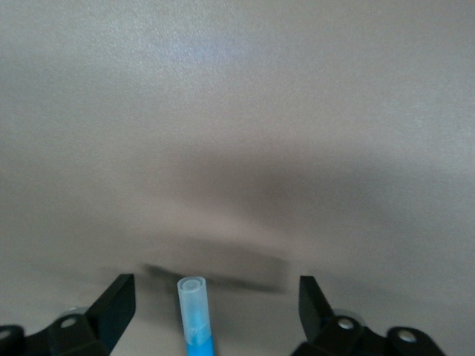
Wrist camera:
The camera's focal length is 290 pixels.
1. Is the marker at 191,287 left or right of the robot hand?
left
